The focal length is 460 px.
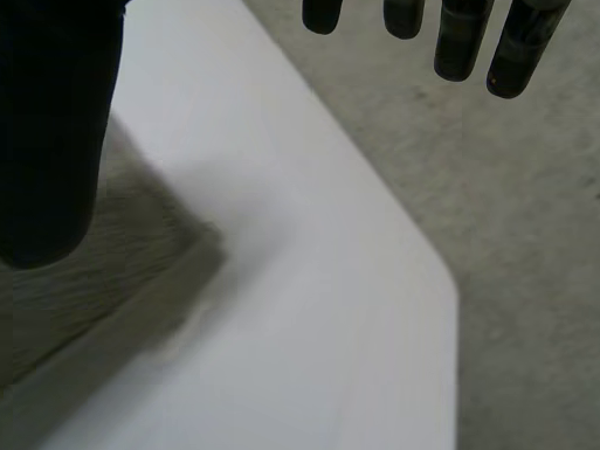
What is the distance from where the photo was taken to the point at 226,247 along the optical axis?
0.985 feet

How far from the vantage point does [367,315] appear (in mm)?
394

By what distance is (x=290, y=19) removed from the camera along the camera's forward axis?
1.923 feet

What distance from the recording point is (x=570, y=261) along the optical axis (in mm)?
600

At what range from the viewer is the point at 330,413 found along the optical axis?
0.293 m

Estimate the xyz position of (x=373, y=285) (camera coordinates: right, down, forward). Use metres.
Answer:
(0.069, 0.057, 0.433)

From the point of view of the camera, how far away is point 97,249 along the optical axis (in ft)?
0.741

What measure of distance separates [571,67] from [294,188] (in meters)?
0.359

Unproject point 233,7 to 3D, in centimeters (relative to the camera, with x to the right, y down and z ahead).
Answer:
(-8.2, -26.9, 56.2)

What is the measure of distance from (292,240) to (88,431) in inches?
8.36

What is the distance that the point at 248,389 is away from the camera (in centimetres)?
25.1

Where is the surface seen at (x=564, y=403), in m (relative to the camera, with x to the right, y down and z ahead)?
(0.399, 0.270, 0.689)

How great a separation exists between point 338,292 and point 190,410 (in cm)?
18.3

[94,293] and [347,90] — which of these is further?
[347,90]

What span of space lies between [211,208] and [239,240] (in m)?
0.028

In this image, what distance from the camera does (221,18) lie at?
1.720 ft

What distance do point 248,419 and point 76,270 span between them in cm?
11.3

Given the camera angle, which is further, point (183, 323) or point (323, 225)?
point (323, 225)

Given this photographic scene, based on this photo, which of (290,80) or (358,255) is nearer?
(358,255)

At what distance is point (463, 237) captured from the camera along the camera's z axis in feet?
2.071

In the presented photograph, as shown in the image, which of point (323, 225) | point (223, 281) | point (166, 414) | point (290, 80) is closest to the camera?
point (166, 414)

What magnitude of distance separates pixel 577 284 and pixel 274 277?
48.6 cm

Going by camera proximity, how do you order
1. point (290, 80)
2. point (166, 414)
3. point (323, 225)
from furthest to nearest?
point (290, 80)
point (323, 225)
point (166, 414)
